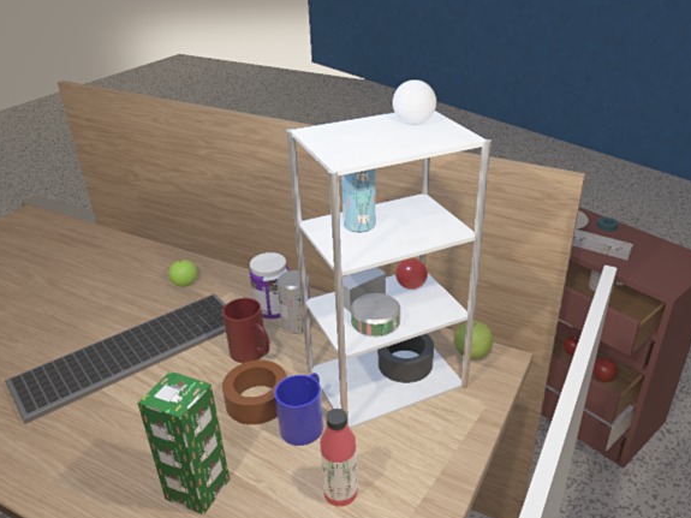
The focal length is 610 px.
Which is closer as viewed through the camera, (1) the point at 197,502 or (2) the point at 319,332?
(1) the point at 197,502

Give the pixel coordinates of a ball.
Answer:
[413,102]

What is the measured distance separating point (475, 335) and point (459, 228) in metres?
0.274

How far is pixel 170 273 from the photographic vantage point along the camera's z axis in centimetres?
144.0

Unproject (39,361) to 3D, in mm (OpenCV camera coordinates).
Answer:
(-609, 203, 1262)

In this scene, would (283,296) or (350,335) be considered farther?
(283,296)

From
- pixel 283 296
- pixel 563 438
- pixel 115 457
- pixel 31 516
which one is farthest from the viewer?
pixel 283 296

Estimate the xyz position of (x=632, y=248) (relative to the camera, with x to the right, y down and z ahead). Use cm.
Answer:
(88.8, -3.3, 184.4)

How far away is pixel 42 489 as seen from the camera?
100.0 centimetres

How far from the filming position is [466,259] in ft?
4.717

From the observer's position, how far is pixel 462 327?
1.198 metres

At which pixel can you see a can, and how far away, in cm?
(375, 314), 101.6 cm

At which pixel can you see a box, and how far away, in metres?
(185, 440), 0.858 metres

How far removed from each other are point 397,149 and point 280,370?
490mm

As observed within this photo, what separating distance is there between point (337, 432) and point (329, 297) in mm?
301

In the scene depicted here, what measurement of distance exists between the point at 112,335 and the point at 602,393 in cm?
133.0

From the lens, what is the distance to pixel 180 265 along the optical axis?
4.720ft

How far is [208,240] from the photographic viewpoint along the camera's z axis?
6.135 ft

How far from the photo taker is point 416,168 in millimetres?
1387

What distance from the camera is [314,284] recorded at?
173.5cm
